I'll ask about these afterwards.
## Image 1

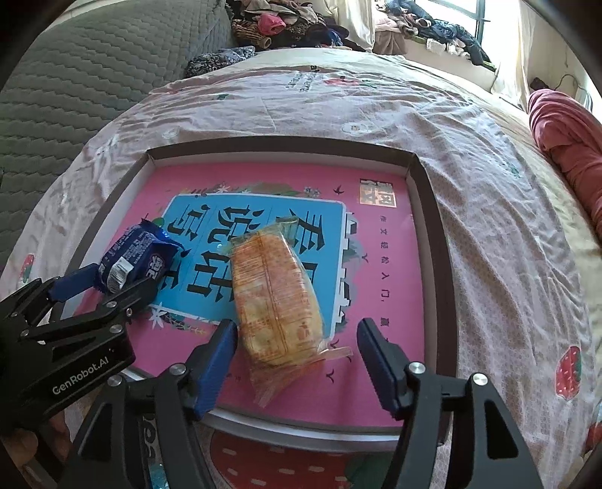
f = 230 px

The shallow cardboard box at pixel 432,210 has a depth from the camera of 151 millimeters.
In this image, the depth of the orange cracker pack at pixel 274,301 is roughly 117 millimeters.
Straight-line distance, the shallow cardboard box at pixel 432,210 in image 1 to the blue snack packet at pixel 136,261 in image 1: 223 millimeters.
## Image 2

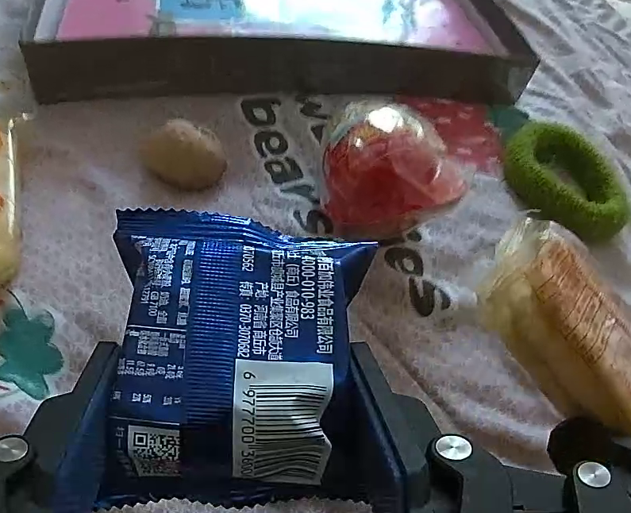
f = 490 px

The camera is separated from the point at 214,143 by 207 millimeters.
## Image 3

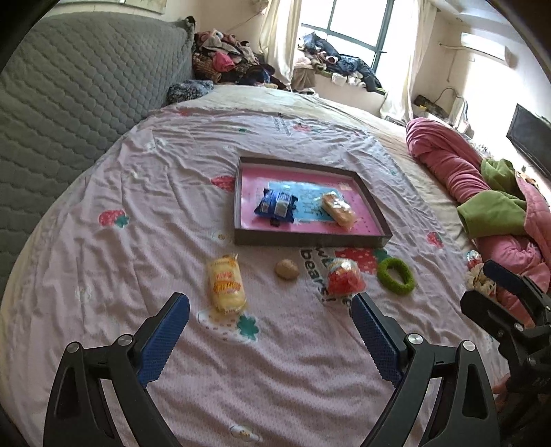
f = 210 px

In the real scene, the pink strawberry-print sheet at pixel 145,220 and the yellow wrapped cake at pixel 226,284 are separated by 206 millimeters, point to point.
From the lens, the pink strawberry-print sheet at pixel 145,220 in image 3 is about 335 millimeters away.
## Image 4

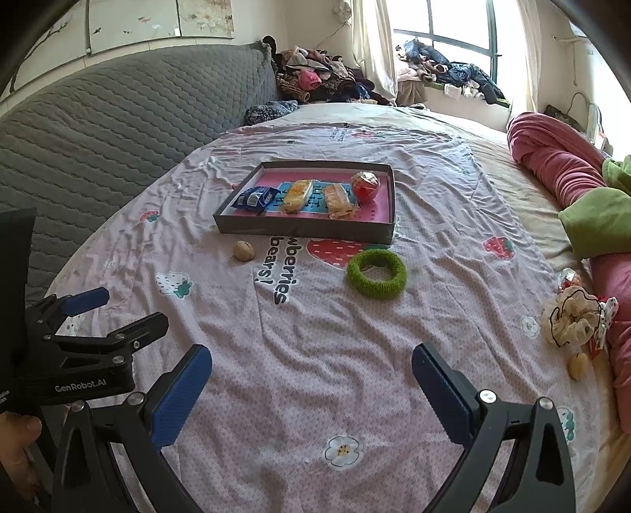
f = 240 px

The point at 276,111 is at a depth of 1139 millimeters.
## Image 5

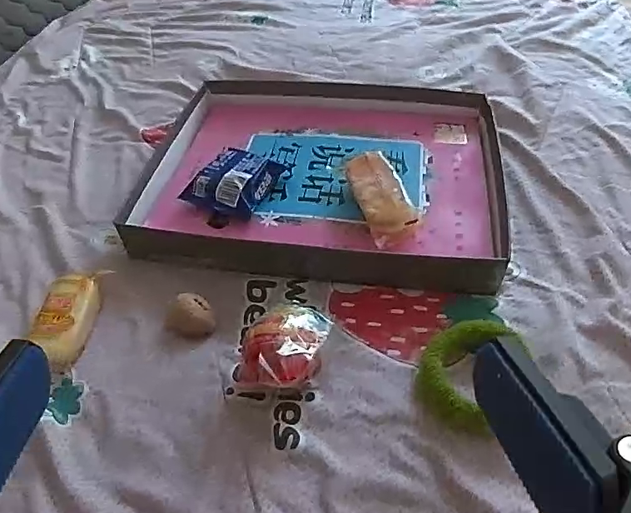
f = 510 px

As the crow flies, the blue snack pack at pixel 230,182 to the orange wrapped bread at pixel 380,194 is 125 millimeters.
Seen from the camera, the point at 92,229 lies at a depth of 431 millimeters.
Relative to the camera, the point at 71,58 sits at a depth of 665 millimeters.
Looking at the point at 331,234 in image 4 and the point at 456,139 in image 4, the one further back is the point at 456,139 in image 4.
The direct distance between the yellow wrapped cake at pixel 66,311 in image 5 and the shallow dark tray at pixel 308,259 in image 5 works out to 181 millimeters.
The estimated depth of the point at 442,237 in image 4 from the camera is 340 millimeters.
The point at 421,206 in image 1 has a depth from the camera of 169 millimeters.
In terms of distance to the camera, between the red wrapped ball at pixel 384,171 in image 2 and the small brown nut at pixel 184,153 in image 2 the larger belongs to the small brown nut.
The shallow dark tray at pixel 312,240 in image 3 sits 359 millimeters from the camera.
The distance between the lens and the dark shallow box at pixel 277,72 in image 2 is 245 millimeters.
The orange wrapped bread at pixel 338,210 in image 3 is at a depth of 401 millimeters.
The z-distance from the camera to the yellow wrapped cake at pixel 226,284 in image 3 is 265 millimeters.
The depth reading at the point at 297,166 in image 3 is 506 millimeters.
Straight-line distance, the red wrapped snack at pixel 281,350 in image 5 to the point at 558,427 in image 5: 214 millimeters.
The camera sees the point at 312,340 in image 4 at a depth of 246 millimeters.
